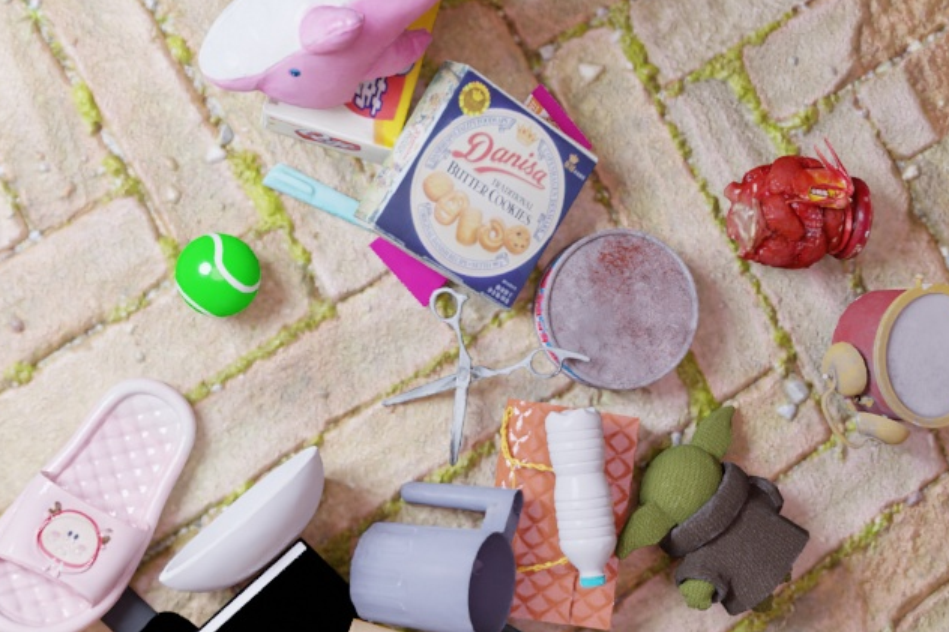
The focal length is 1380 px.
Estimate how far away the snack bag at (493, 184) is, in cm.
111.9
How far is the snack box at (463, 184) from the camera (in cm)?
107.6
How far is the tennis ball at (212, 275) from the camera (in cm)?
106.2
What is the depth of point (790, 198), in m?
1.081
